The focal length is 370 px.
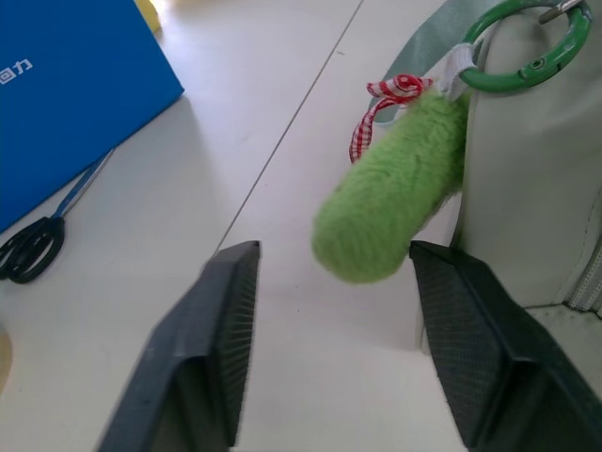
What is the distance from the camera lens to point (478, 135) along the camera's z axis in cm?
8.4

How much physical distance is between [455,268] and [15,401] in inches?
10.94

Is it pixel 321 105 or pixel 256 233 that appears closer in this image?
pixel 256 233

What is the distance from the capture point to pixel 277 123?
327 millimetres

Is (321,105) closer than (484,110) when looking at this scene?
No

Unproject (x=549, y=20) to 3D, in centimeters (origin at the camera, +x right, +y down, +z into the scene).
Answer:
(5.7, -4.7, 8.4)

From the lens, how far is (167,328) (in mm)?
65

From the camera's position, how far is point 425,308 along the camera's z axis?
95 mm

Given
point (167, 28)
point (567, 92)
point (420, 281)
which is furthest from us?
point (167, 28)

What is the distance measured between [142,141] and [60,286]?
0.165m

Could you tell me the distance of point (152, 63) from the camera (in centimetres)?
37.3

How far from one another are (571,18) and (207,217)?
24.3cm

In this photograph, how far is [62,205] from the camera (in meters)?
0.347

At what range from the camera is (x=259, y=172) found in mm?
295

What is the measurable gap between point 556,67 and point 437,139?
27mm

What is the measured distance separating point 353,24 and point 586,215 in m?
0.382

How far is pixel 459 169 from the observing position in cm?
9.2

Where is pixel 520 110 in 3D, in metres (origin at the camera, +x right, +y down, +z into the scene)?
(0.047, -0.025, 0.080)

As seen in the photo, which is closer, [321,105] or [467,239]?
[467,239]

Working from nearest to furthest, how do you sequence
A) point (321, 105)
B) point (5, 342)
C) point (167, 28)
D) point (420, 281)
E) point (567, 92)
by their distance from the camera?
point (567, 92) → point (420, 281) → point (5, 342) → point (321, 105) → point (167, 28)

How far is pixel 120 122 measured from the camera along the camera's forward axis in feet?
1.240

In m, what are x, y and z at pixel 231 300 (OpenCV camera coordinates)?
(-0.013, 0.014, 0.071)
